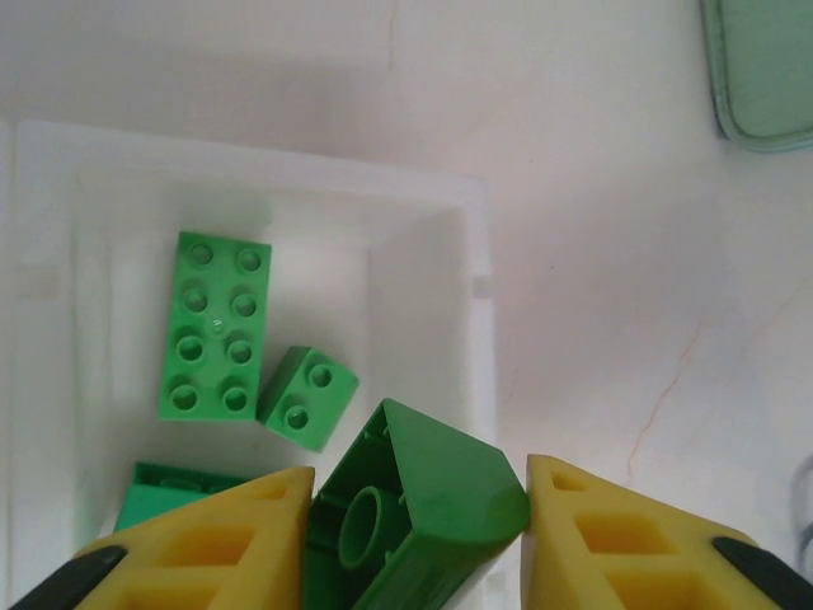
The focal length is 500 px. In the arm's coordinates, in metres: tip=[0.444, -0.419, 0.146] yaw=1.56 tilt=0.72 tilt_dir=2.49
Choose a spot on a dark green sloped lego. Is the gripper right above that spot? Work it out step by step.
Dark green sloped lego: pixel (438, 502)
Spot straight below the gripper: (415, 490)
Offset right in the picture ≈ -0.007 m, after correcting for the viewing angle (in raw pixels, the point is right of the landing spot)
Offset up in the picture ≈ 0.004 m
Picture right, in the arm's axes = (cos(yaw), sin(yaw)) = (cos(1.56), sin(1.56)) = (0.011, 1.000)
Picture up, in the arm's axes = (-sin(yaw), cos(yaw)) = (-1.000, 0.011)
Move = offset right × picture right + offset up × picture up = -0.007 × (0.011, 1.000) + 0.004 × (-1.000, 0.011) = (-0.004, -0.007) m
Target = tip + move = (0.444, -0.419) + (-0.004, -0.007) = (0.440, -0.426) m
Distance to move = √((-0.004)² + (-0.007)²) = 0.008 m
Lined up (within 0.02 m)? 0.008 < 0.02, so yes
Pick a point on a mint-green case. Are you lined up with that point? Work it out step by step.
Mint-green case: pixel (762, 65)
Spot straight below the gripper: (415, 490)
Offset right in the picture ≈ 0.288 m
Offset up in the picture ≈ 0.203 m
Picture right, in the arm's axes = (cos(yaw), sin(yaw)) = (cos(1.56), sin(1.56)) = (0.011, 1.000)
Picture up, in the arm's axes = (-sin(yaw), cos(yaw)) = (-1.000, 0.011)
Move = offset right × picture right + offset up × picture up = 0.288 × (0.011, 1.000) + 0.203 × (-1.000, 0.011) = (-0.200, 0.290) m
Target = tip + move = (0.444, -0.419) + (-0.200, 0.290) = (0.244, -0.129) m
Distance to move = √((-0.200)² + 0.290²) = 0.352 m
Lined up (within 0.02 m)? 0.352 ≥ 0.02, so no
